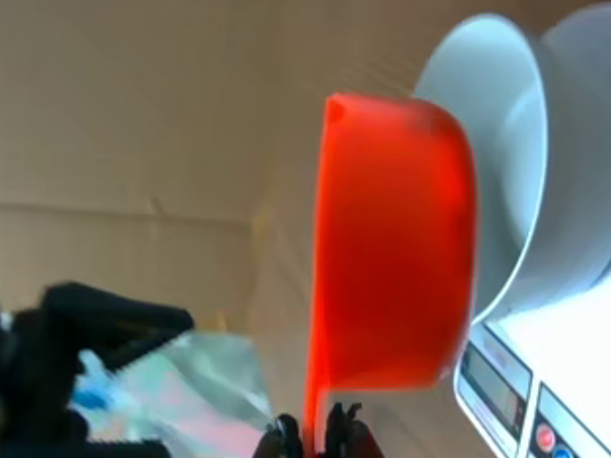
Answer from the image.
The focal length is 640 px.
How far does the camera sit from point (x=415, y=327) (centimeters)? 9.7cm
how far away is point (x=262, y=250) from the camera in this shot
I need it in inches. 41.1in
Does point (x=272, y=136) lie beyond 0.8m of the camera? Yes
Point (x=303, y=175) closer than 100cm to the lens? Yes
